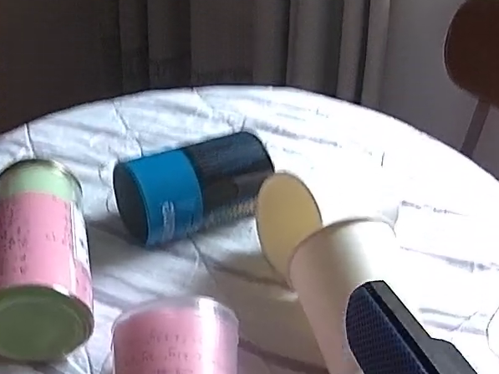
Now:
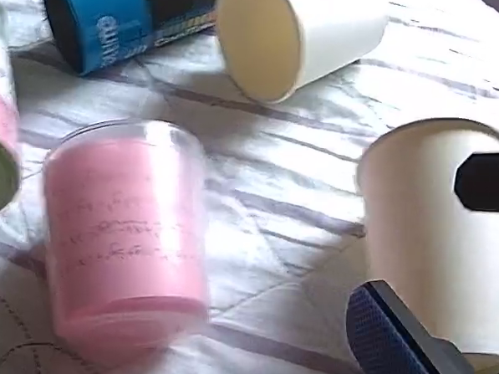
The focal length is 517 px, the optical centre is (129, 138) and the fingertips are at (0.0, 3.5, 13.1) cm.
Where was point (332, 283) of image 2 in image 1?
out of view
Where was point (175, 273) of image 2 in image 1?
out of view
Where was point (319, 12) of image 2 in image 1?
[338, 209]
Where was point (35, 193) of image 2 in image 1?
[102, 342]
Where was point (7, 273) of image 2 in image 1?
out of view
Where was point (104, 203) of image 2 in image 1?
[162, 355]
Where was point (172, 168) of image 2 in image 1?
[214, 334]
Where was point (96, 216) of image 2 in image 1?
[156, 364]
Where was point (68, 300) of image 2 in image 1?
out of view
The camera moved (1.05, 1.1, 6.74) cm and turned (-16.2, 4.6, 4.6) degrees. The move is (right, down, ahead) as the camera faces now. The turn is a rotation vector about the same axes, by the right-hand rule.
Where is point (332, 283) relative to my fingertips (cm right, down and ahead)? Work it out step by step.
Match in image 1: out of view, so can't triangulate
Depth by eye ≈ 20.1 cm
Right of the camera ≈ 8.6 cm
Down from the camera ≈ 6.1 cm
From the fingertips = (right, down, depth) − fingertips = (8.6, 6.1, 20.1) − (0.0, 3.5, 13.1) = (8.6, 2.6, 7.0) cm
Would the fingertips close on that exact spot? no
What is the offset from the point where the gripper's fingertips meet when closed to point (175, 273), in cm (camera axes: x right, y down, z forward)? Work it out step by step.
Match in image 1: out of view, so can't triangulate
Depth by eye ≈ 16.2 cm
Right of the camera = (x − centre x) × depth / focal length = (175 − 129) × 16.2 / 517 = 1.4 cm
Down from the camera = (y − centre y) × depth / focal length = (273 − 138) × 16.2 / 517 = 4.2 cm
From the fingertips = (right, down, depth) − fingertips = (1.4, 4.2, 16.2) − (0.0, 3.5, 13.1) = (1.4, 0.7, 3.1) cm
Would the fingertips close on that exact spot? no
